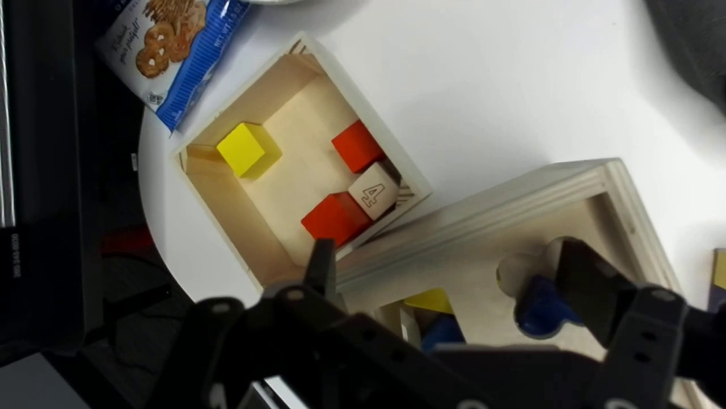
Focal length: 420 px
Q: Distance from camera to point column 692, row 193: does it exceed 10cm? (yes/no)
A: yes
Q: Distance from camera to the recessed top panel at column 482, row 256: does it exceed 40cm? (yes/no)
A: no
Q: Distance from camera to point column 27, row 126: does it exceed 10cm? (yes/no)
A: yes
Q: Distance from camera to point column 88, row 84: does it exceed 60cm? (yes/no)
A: no
